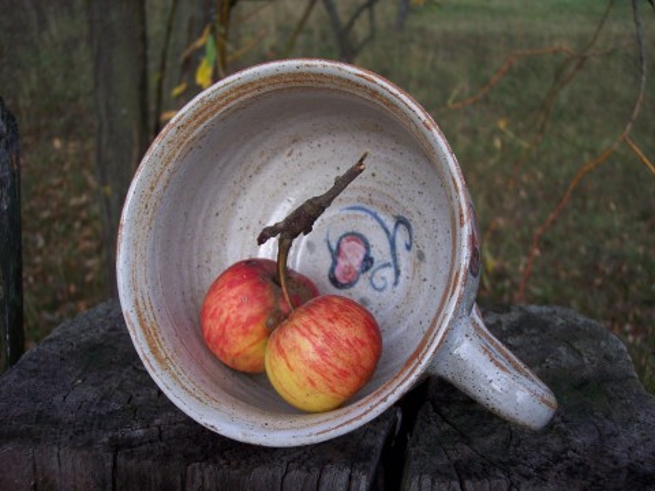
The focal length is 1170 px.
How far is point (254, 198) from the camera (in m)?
0.378
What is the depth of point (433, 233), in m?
0.352
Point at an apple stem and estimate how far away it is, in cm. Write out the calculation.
Pixel: (304, 221)
Opposite edges: (277, 274), (365, 152)
Span in pixels = sqrt((365 - 277)**2 + (274 - 152)**2) = 150 px
True span ~ 4.1 cm
Depth = focal length * true span / span in pixels = 1170 * 4.1 / 150 = 32.0 cm
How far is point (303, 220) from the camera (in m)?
0.316
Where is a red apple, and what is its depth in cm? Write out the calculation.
Pixel: (324, 352)
Opposite edges: (281, 396), (366, 310)
Span in pixels = sqrt((366 - 281)**2 + (396 - 310)**2) = 121 px
True span ~ 3.1 cm
Depth = focal length * true span / span in pixels = 1170 * 3.1 / 121 = 30.0 cm
